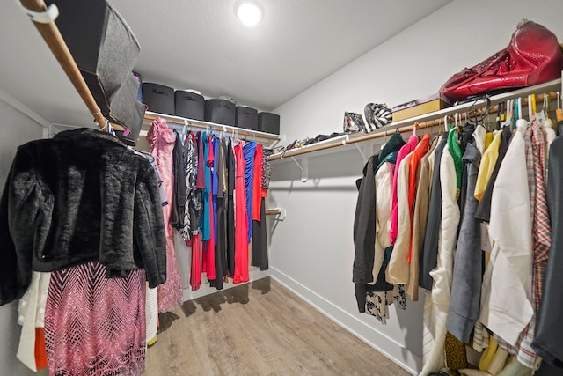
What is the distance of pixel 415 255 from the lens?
0.92 metres

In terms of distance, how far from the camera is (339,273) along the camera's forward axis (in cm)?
178

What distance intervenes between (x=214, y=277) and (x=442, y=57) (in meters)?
2.50

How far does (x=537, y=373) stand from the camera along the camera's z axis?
2.26ft

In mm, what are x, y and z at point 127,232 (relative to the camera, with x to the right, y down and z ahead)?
(-719, 209, 891)

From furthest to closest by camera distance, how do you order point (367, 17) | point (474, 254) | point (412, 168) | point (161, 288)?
point (161, 288) → point (367, 17) → point (412, 168) → point (474, 254)

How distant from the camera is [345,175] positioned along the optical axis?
5.70 feet

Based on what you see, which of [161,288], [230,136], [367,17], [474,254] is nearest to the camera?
[474,254]

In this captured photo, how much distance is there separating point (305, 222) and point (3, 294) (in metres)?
1.94

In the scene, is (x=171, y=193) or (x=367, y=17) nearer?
(x=367, y=17)

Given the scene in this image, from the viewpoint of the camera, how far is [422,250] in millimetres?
938

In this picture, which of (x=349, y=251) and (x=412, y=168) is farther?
(x=349, y=251)

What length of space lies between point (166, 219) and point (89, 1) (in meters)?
1.47

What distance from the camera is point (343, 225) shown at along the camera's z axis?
69.0 inches

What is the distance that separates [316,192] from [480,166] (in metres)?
1.33

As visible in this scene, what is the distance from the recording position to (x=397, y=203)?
1014 mm

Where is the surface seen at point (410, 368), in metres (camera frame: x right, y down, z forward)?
(0.87, 1.22, 1.29)

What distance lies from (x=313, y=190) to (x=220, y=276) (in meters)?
1.27

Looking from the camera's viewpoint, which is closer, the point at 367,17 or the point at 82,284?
the point at 82,284

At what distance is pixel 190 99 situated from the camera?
190 cm

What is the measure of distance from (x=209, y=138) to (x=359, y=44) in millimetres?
1506

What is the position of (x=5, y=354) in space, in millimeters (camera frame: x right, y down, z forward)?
(-1077, 649, 747)

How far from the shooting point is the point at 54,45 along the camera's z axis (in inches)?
18.1
